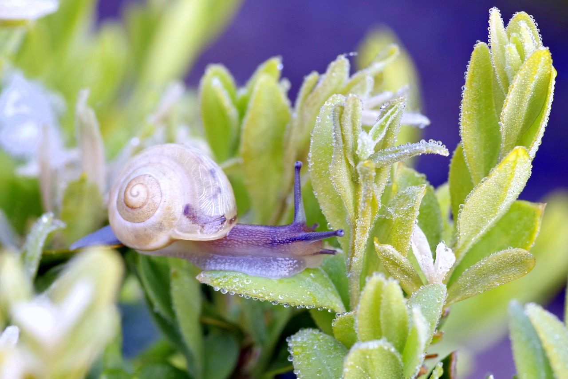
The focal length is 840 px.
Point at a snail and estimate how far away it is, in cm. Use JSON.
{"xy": [202, 219], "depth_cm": 10.0}
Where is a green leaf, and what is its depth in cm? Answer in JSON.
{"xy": [265, 145], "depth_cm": 9.9}
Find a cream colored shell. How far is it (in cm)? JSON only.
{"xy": [171, 198], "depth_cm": 10.2}
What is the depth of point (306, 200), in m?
0.094
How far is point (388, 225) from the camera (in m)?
0.083
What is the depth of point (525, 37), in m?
0.081
